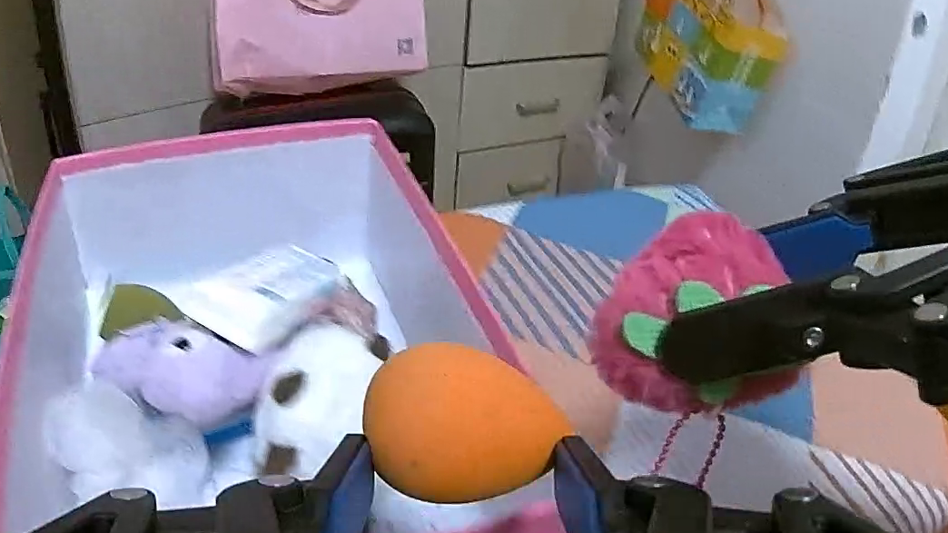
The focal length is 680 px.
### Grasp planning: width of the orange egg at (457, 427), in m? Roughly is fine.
0.05 m wide.

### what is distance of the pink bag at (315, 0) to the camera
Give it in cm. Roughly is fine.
I'd estimate 92 cm.

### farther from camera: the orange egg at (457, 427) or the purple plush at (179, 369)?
That would be the purple plush.

